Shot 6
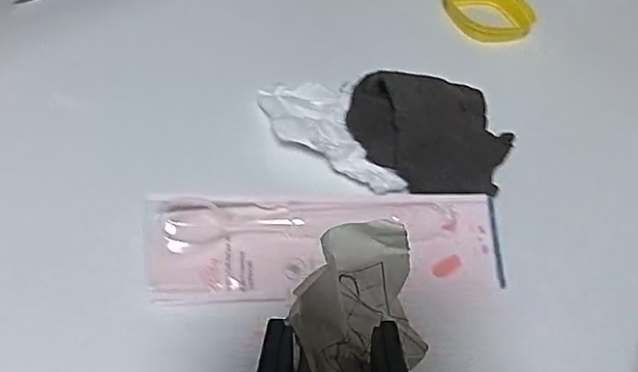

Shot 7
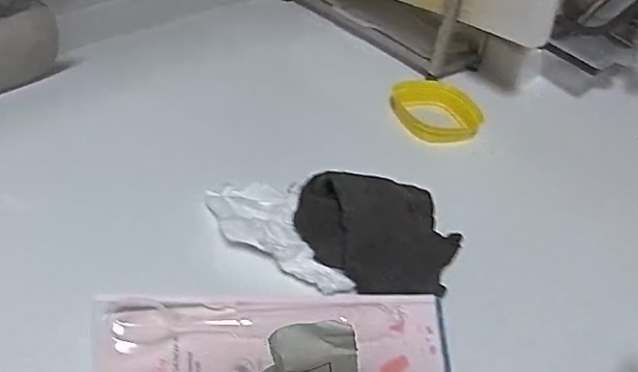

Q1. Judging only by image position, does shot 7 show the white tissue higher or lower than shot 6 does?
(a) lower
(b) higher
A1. (a) lower

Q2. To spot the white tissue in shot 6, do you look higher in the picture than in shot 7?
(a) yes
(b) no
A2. (a) yes

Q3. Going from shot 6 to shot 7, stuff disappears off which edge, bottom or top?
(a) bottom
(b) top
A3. (a) bottom

